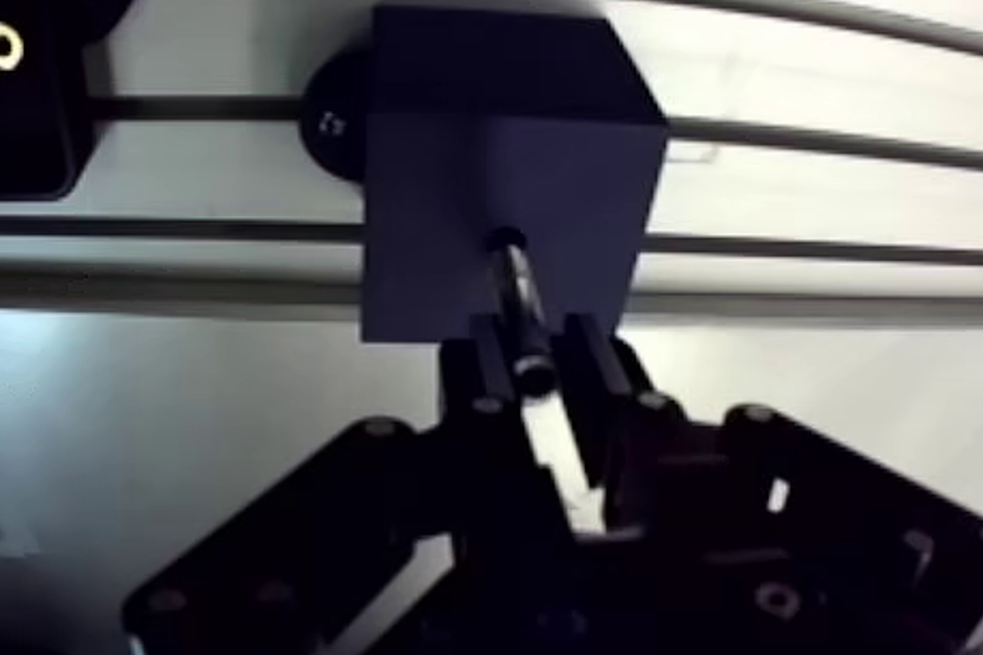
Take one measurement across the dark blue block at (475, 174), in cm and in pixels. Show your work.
True size ~ 7.4 cm
Edges: (365, 174), (658, 174)
Apparent size = 658 - 365 = 293 px
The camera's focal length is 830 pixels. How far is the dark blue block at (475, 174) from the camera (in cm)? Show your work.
Depth = focal length * true size / apparent size = 830 * 7.4 / 293 = 21.0 cm
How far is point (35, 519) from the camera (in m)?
0.403
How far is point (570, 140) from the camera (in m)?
0.193
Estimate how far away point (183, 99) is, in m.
0.271
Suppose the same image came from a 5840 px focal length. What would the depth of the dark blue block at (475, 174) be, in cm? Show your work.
Depth = focal length * true size / apparent size = 5840 * 7.4 / 293 = 147.5 cm
